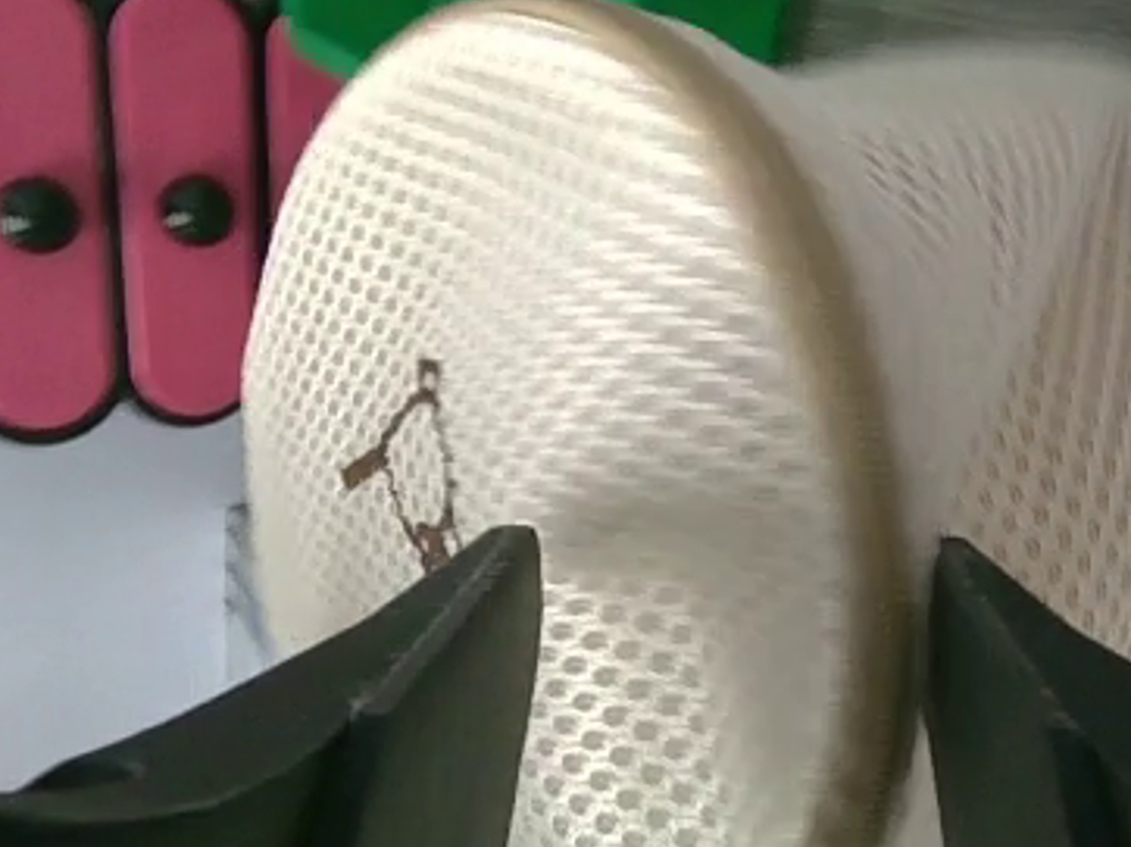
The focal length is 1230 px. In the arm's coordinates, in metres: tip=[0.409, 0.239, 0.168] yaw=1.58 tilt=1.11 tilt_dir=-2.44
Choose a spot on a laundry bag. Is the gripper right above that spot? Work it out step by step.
Laundry bag: pixel (729, 323)
Going straight down, the gripper lands at: (722, 549)
Gap right in the image ≈ 0.012 m
Gap up in the image ≈ 0.029 m
Image right, in the arm's axes = (cos(yaw), sin(yaw)) = (cos(1.58), sin(1.58)) = (-0.009, 1.000)
Image up, in the arm's axes = (-sin(yaw), cos(yaw)) = (-1.000, -0.009)
Move = gap right · image right + gap up · image up = 0.012 · (-0.009, 1.000) + 0.029 · (-1.000, -0.009) = (-0.029, 0.012) m
Goal = tip + move = (0.409, 0.239) + (-0.029, 0.012) = (0.380, 0.251) m
Distance to move = √((-0.029)² + 0.012²) = 0.031 m
Lined up (within 0.02 m)? 0.031 ≥ 0.02, so no
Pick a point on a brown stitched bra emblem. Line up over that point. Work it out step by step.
Brown stitched bra emblem: pixel (370, 464)
Going straight down, the gripper lands at: (722, 549)
Gap right in the image ≈ -0.067 m
Gap up in the image ≈ 0.004 m
Image right, in the arm's axes = (cos(yaw), sin(yaw)) = (cos(1.58), sin(1.58)) = (-0.009, 1.000)
Image up, in the arm's axes = (-sin(yaw), cos(yaw)) = (-1.000, -0.009)
Move = gap right · image right + gap up · image up = -0.067 · (-0.009, 1.000) + 0.004 · (-1.000, -0.009) = (-0.003, -0.067) m
Goal = tip + move = (0.409, 0.239) + (-0.003, -0.067) = (0.406, 0.172) m
Distance to move = √((-0.003)² + (-0.067)²) = 0.067 m
Lined up before moving (within 0.02 m)? 0.067 ≥ 0.02, so no
